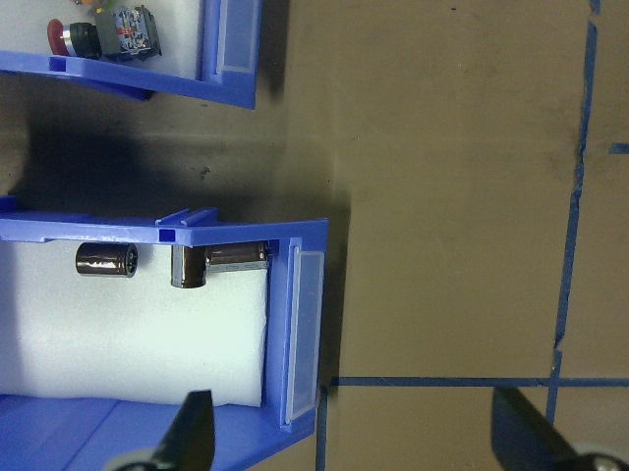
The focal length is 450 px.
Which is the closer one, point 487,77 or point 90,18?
point 90,18

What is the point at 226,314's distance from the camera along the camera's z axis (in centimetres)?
41.4

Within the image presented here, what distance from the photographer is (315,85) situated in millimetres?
417

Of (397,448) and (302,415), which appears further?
(397,448)

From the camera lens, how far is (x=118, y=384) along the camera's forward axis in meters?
0.420

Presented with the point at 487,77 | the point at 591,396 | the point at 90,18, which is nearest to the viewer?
the point at 90,18

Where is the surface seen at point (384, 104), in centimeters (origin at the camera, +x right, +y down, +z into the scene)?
(6.1, -12.1, 42.1)

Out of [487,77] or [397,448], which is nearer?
[487,77]

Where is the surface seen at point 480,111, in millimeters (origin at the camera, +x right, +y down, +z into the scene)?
(151, -115, 423)

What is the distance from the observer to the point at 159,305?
0.411 metres

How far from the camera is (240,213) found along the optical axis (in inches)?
17.07

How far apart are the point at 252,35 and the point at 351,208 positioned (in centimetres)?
17.4

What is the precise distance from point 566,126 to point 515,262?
137mm

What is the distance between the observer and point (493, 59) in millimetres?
416

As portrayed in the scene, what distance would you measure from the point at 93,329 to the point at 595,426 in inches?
20.20

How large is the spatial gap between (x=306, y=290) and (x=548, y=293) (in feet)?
0.818

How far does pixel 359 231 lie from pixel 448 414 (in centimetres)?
21.5

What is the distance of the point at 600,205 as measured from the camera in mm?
439

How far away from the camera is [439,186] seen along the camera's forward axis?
0.434 metres

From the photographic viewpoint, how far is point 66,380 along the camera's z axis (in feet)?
1.374

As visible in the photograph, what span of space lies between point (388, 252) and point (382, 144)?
0.340 ft

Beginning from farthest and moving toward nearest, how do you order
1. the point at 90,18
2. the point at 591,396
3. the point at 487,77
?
the point at 591,396, the point at 487,77, the point at 90,18

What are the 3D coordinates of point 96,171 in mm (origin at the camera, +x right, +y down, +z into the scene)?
(-207, -60, 425)
